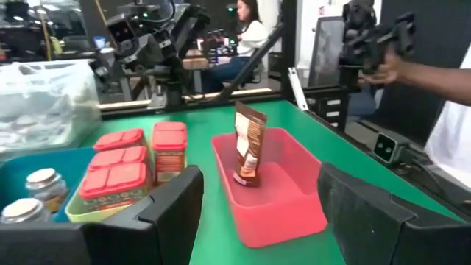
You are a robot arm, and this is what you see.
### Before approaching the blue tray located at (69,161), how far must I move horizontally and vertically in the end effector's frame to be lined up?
left 273 millimetres, down 107 millimetres

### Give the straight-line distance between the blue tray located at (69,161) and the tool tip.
376 millimetres

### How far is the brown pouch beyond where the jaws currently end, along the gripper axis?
217 millimetres

